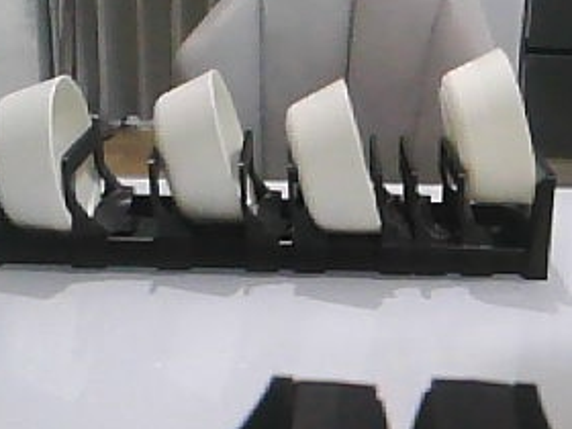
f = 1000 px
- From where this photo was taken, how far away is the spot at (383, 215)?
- Looks like 75.6cm.
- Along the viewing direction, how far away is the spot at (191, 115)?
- Maybe 71.6cm.
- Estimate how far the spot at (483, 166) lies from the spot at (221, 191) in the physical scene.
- About 18.7cm, straight-line.
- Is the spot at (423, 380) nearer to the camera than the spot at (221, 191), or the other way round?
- That's the spot at (423, 380).
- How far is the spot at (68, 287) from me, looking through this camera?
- About 69.1cm from the camera.
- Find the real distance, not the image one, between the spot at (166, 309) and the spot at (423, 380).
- Close to 18.4cm.
